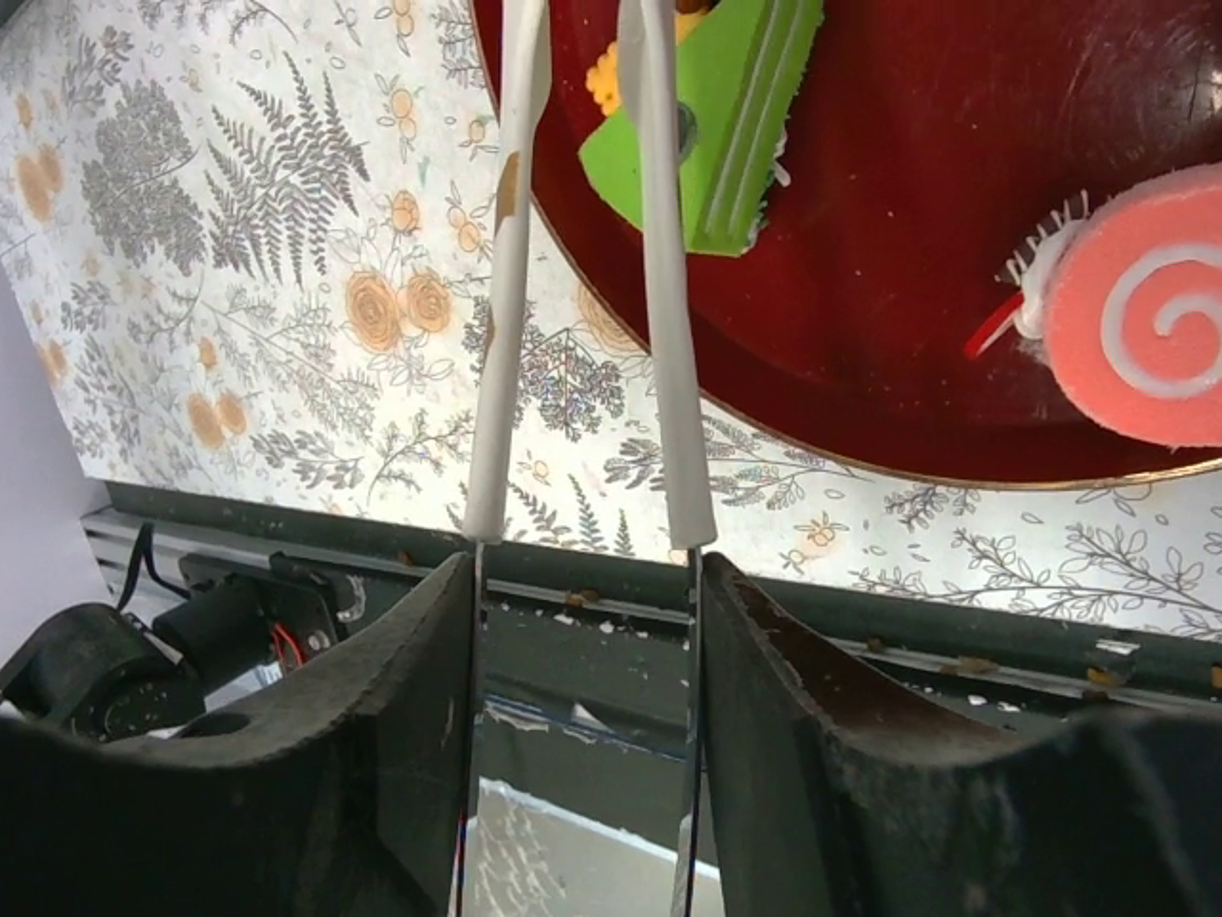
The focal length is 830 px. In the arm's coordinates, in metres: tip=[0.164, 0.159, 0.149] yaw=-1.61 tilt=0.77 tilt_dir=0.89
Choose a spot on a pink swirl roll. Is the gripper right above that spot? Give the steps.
Pink swirl roll: at (1196, 308)
Going straight down, the gripper lands at: (880, 365)
Offset right in the image ≈ 0.076 m
Offset up in the image ≈ 0.036 m
Image right, in the arm's axes = (cos(yaw), sin(yaw)) = (cos(-1.61), sin(-1.61)) = (-0.039, -0.999)
Image up, in the arm's axes = (-sin(yaw), cos(yaw)) = (0.999, -0.039)
Move = offset right * image right + offset up * image up = 0.076 * (-0.039, -0.999) + 0.036 * (0.999, -0.039) = (0.033, -0.077) m
Goal = tip + move = (0.164, 0.159) + (0.033, -0.077) = (0.197, 0.082) m
Length of the move = sqrt(0.033^2 + (-0.077)^2) = 0.084 m
Lined up (within 0.02 m)? 0.084 >= 0.02, so no
